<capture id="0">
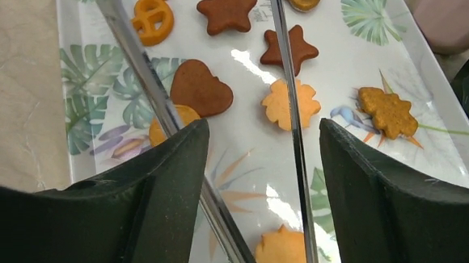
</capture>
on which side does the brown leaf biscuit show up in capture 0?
right

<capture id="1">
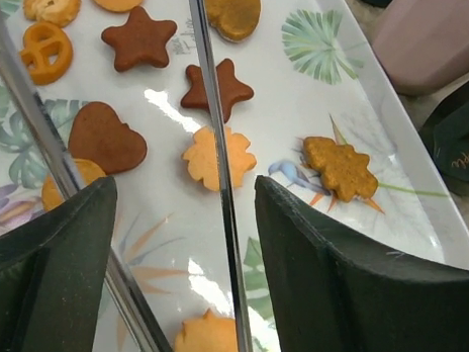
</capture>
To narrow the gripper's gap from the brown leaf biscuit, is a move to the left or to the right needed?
right

